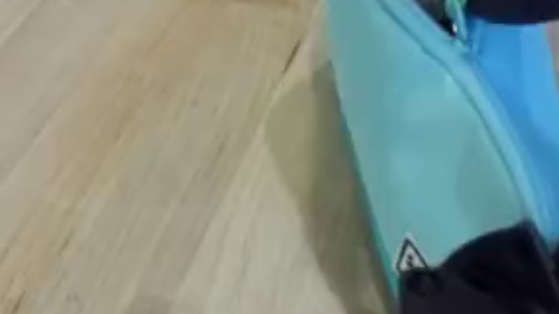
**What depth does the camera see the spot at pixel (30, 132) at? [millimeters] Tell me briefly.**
The spot at pixel (30, 132) sits about 348 mm away.

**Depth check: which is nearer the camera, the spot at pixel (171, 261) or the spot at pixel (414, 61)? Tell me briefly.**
Looks like the spot at pixel (414, 61).

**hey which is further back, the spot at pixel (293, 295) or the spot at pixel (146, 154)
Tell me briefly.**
It's the spot at pixel (146, 154).

